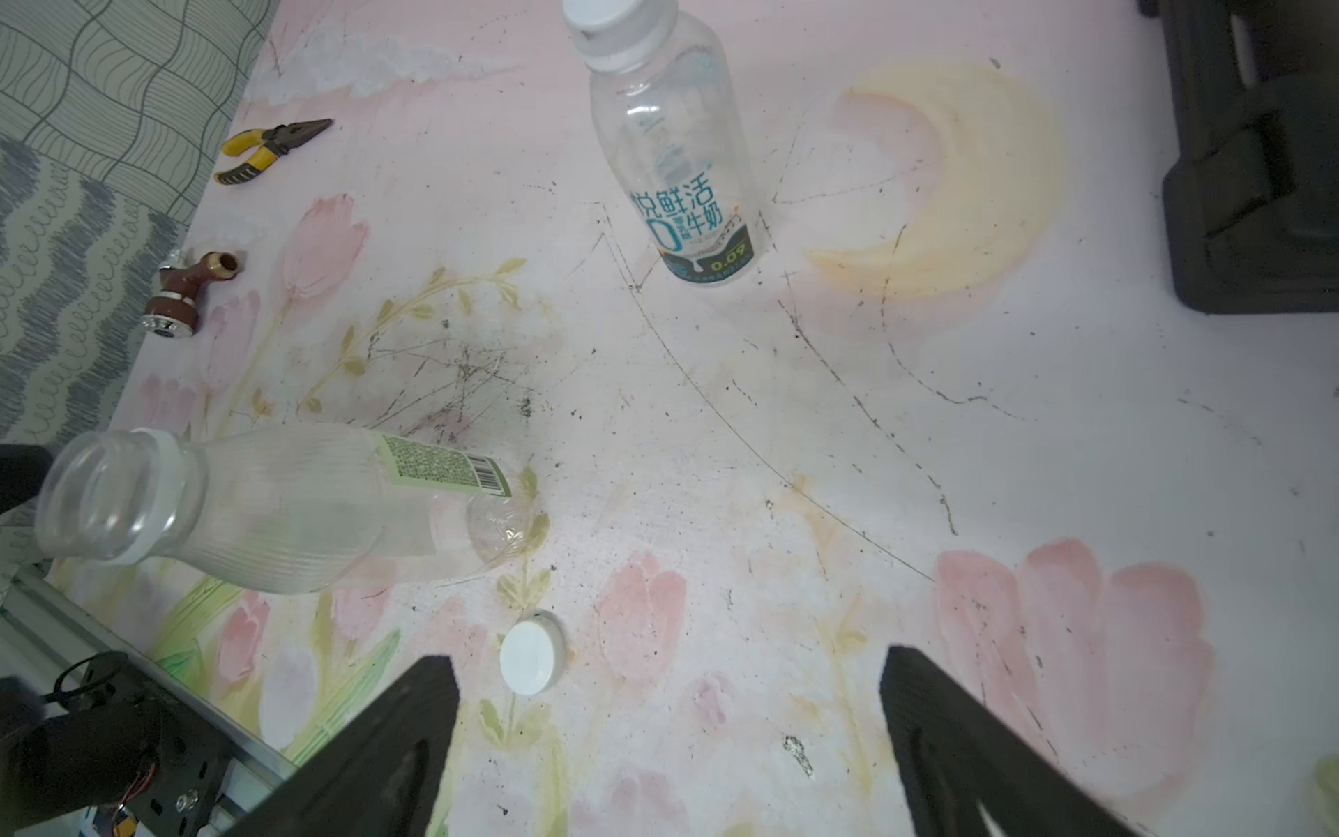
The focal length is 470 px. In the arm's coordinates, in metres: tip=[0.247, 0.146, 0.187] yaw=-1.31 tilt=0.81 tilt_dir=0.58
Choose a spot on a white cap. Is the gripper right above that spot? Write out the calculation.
White cap: pixel (621, 30)
Where the gripper would land: (765, 605)
Gap right in the picture: about -0.021 m
Gap up in the picture: about 0.188 m
Picture right, in the arm's axes = (cos(yaw), sin(yaw)) = (cos(-1.31), sin(-1.31)) = (0.258, -0.966)
Picture up, in the arm's axes = (-sin(yaw), cos(yaw)) = (0.966, 0.258)
Move = gap right * picture right + gap up * picture up = -0.021 * (0.258, -0.966) + 0.188 * (0.966, 0.258) = (0.176, 0.069) m
Target = tip + move = (0.247, 0.146) + (0.176, 0.069) = (0.423, 0.215) m
Length of the move = sqrt(0.176^2 + 0.069^2) = 0.189 m
Lined up (within 0.02 m)? 0.189 >= 0.02, so no
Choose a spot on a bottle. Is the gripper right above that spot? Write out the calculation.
Bottle: pixel (662, 97)
Where the gripper would land: (765, 605)
Gap right in the picture: about -0.014 m
Gap up in the picture: about 0.187 m
Picture right, in the arm's axes = (cos(yaw), sin(yaw)) = (cos(-1.31), sin(-1.31)) = (0.258, -0.966)
Picture up, in the arm's axes = (-sin(yaw), cos(yaw)) = (0.966, 0.258)
Move = gap right * picture right + gap up * picture up = -0.014 * (0.258, -0.966) + 0.187 * (0.966, 0.258) = (0.177, 0.062) m
Target = tip + move = (0.247, 0.146) + (0.177, 0.062) = (0.424, 0.208) m
Length of the move = sqrt(0.177^2 + 0.062^2) = 0.188 m
Lined up (within 0.02 m)? 0.188 >= 0.02, so no
